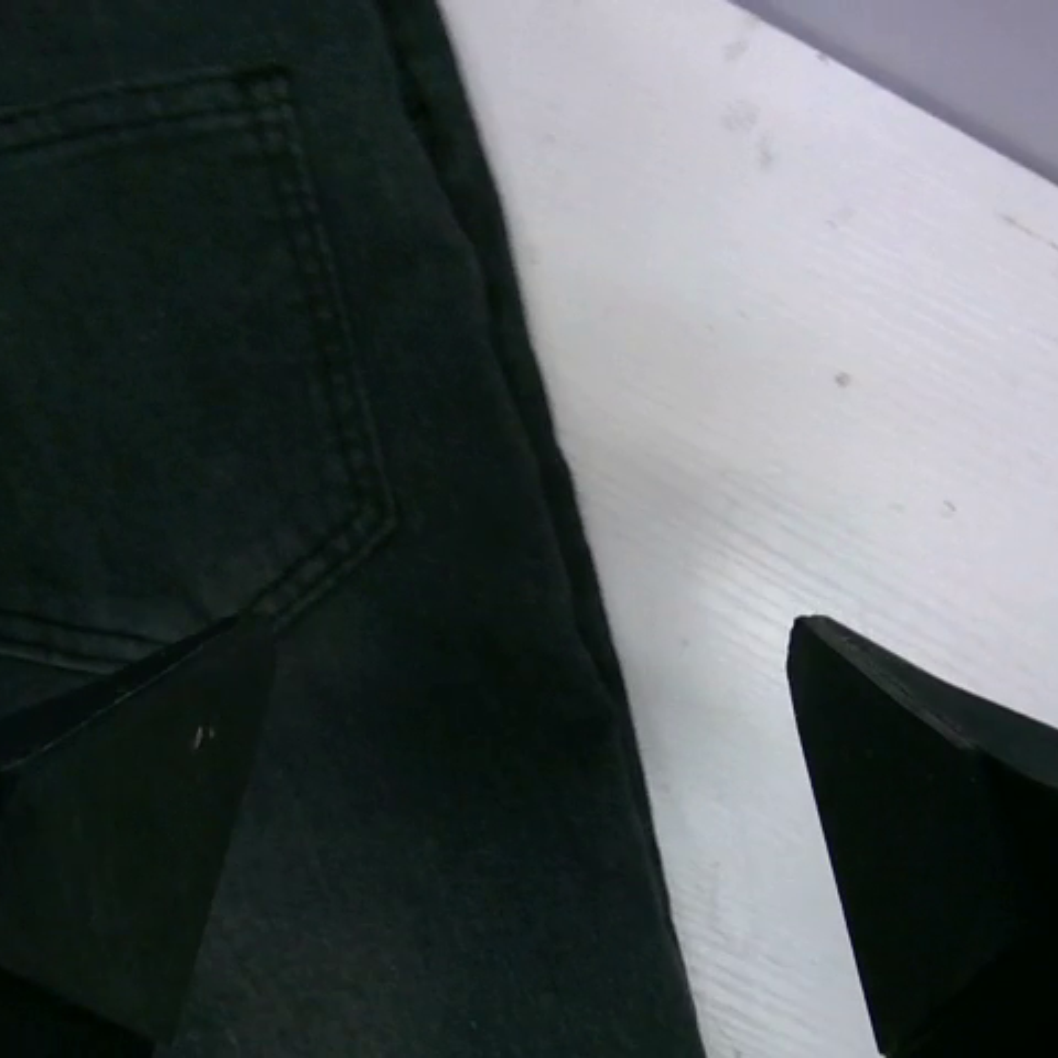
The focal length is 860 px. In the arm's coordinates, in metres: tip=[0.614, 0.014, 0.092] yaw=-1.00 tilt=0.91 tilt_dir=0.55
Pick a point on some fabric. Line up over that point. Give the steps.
Fabric: at (195, 364)
Where the gripper would land: (533, 611)
Offset right in the image ≈ -0.080 m
Offset up in the image ≈ 0.061 m
Image right, in the arm's axes = (cos(yaw), sin(yaw)) = (cos(-1.00), sin(-1.00)) = (0.540, -0.841)
Image up, in the arm's axes = (-sin(yaw), cos(yaw)) = (0.841, 0.540)
Move = offset right · image right + offset up · image up = -0.080 · (0.540, -0.841) + 0.061 · (0.841, 0.540) = (0.008, 0.100) m
New position = tip + move = (0.614, 0.014) + (0.008, 0.100) = (0.622, 0.114) m
Distance to move = √(0.008² + 0.100²) = 0.100 m
Lined up already (within 0.02 m)? 0.100 ≥ 0.02, so no
